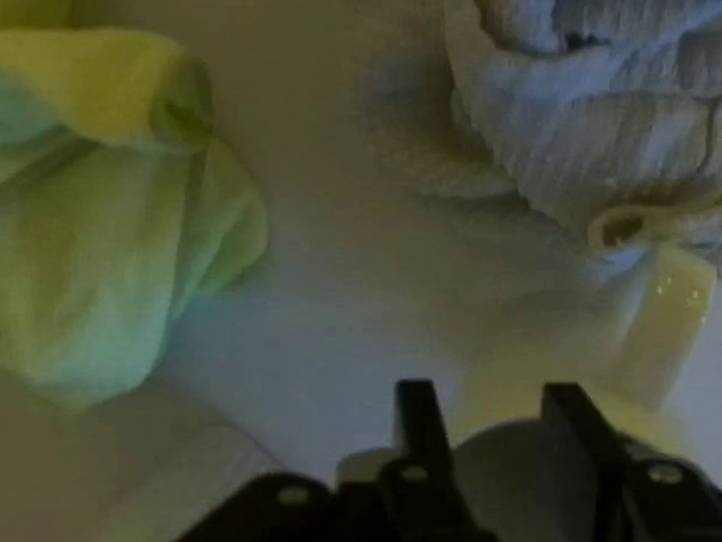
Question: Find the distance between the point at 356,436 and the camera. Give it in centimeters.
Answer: 35.1

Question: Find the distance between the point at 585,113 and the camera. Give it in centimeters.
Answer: 22.4

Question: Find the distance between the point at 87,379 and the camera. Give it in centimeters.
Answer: 30.1

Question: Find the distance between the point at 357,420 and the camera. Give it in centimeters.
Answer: 34.8

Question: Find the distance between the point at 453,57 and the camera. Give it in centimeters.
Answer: 22.4

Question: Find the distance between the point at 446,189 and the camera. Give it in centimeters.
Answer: 26.8

